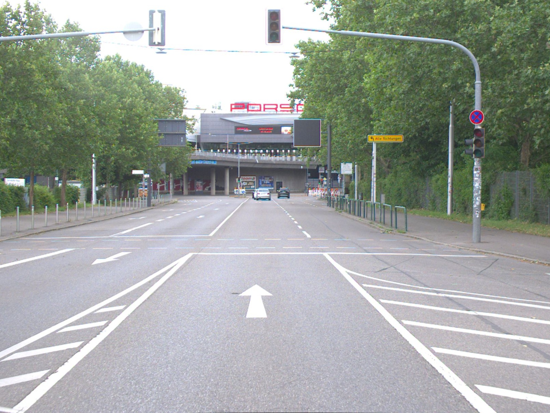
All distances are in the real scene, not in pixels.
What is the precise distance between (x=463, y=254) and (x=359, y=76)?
45.3 metres

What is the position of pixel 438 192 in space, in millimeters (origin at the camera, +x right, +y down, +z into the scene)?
(9376, -763, 67345)

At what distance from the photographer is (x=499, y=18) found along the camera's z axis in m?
37.5

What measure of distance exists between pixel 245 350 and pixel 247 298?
18.4 ft

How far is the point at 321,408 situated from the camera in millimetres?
8367

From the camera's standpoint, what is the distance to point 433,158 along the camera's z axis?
6947 cm

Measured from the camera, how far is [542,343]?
1206cm

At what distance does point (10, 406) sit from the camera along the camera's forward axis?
27.7 ft

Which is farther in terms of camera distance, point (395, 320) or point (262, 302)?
point (262, 302)

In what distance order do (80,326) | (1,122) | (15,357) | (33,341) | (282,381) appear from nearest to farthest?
(282,381)
(15,357)
(33,341)
(80,326)
(1,122)

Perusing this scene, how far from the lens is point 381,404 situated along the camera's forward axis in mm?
8561

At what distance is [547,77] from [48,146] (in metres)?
27.9

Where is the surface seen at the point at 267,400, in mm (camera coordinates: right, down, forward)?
(-51, 1406, 8606)

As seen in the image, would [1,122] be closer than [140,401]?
No

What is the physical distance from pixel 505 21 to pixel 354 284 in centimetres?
1858

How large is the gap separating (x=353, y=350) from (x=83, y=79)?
57.4 m

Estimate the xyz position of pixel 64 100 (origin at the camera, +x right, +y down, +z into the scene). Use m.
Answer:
(-9.66, -4.82, 54.04)

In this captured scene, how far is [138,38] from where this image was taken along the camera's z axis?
110 feet

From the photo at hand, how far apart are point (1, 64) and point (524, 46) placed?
92.9ft

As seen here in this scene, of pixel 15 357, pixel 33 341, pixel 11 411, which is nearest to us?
pixel 11 411

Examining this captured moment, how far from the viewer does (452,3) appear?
1516 inches

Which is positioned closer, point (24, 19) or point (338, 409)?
point (338, 409)

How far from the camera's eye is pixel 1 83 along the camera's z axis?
174ft
